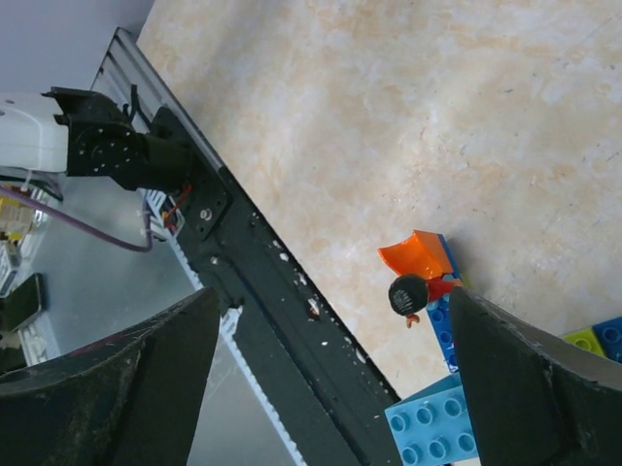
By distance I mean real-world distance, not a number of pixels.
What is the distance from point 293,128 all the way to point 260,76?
0.271 feet

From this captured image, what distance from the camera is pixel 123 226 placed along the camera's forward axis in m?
0.628

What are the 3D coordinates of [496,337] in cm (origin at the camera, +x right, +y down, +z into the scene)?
(4.6, 2.6, 10.1)

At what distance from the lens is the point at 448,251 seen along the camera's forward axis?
0.302 m

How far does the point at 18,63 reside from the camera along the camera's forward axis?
2.118 ft

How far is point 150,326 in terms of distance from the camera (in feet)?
0.342

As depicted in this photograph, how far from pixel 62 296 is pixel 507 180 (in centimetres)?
73.1

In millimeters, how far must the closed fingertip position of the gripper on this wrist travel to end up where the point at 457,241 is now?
195

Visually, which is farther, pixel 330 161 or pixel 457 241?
pixel 330 161

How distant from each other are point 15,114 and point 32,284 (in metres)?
0.514

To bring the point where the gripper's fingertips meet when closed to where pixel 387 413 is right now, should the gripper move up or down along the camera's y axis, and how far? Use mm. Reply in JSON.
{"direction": "down", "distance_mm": 73}

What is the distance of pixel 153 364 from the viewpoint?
97 millimetres

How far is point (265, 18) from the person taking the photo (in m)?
0.467

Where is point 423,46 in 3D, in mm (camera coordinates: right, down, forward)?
(93, -155, 342)

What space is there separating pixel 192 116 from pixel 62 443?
51.9 centimetres

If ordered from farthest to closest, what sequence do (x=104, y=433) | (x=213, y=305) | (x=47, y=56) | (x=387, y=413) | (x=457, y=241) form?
(x=47, y=56)
(x=457, y=241)
(x=387, y=413)
(x=213, y=305)
(x=104, y=433)

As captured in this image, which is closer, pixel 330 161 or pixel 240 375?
pixel 330 161

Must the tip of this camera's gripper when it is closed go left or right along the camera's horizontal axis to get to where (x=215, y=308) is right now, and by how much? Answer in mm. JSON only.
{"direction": "left", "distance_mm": 40}

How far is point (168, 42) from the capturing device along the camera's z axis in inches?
23.20

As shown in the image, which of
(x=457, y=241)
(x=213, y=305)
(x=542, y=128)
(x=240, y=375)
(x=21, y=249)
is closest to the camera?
(x=213, y=305)

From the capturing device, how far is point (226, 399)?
1.518 ft

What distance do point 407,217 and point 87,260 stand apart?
558 mm

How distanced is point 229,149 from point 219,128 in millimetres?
35

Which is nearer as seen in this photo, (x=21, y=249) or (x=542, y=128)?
(x=542, y=128)

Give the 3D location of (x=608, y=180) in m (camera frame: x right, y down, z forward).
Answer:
(0.190, -0.034, 0.252)

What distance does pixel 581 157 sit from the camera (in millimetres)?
263

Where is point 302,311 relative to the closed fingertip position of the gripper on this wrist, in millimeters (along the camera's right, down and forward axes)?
(-16, 54, 257)
